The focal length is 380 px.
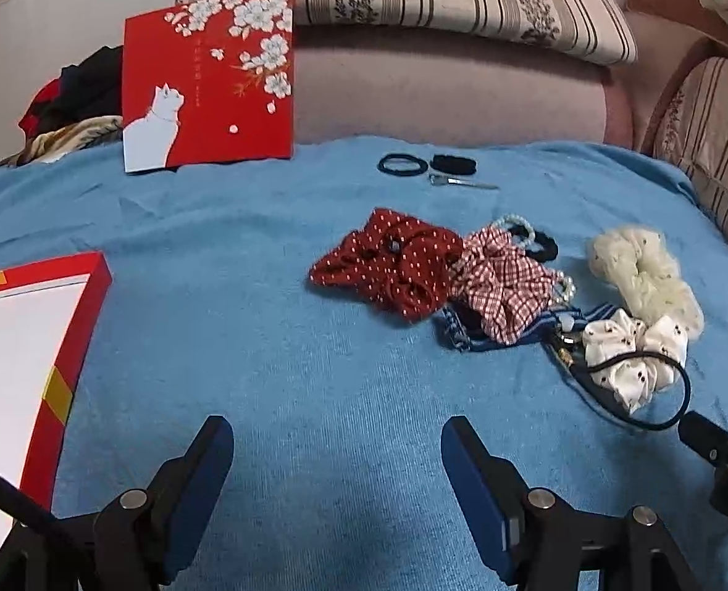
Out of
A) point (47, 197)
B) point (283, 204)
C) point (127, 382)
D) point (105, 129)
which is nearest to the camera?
point (127, 382)

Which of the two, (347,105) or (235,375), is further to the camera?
(347,105)

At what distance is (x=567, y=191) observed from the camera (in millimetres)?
418

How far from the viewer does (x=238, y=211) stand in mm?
335

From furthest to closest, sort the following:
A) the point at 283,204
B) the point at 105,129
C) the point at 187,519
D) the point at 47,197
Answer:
the point at 105,129 > the point at 47,197 > the point at 283,204 > the point at 187,519

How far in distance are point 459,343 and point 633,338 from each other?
0.130 meters

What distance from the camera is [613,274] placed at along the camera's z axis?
0.845 ft

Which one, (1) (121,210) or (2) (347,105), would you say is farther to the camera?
(2) (347,105)

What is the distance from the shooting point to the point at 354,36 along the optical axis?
1.519ft

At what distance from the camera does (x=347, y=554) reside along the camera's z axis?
142mm

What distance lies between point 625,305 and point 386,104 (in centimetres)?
42.5

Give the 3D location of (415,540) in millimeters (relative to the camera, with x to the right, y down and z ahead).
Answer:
(26, 112, 148)

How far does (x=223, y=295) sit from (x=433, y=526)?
0.205 meters

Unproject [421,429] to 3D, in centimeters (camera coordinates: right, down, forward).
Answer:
(3.2, 7.2, 19.4)

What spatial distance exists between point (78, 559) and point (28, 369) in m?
0.227

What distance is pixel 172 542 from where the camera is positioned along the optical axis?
59mm

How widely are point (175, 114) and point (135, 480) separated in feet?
1.422

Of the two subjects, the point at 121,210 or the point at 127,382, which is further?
the point at 121,210

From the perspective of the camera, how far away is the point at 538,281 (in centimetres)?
24.7

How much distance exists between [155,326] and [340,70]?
1.464ft

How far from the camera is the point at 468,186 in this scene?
40.3 centimetres

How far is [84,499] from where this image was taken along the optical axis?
0.462 feet

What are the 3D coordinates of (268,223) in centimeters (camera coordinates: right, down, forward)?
(-8.4, -6.5, 32.4)
